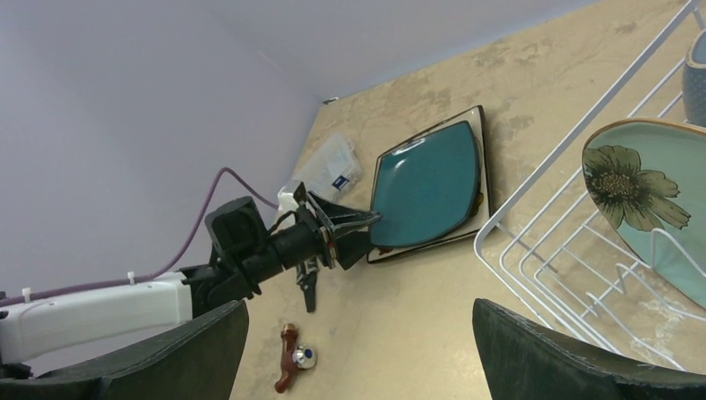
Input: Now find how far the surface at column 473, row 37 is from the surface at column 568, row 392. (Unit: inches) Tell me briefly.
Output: About 27 inches, straight-line.
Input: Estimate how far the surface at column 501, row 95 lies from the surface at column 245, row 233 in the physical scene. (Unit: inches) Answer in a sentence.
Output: I get 17 inches.
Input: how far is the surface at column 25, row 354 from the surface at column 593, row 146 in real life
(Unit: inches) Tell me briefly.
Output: Estimated: 22 inches.
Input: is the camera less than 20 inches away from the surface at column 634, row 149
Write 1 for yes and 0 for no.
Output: 1
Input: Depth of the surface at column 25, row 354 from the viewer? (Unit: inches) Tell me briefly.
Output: Estimated at 15 inches.
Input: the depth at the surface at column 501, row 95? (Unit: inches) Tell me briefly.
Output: 23 inches.
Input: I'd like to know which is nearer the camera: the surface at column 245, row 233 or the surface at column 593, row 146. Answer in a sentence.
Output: Pretty sure it's the surface at column 593, row 146.
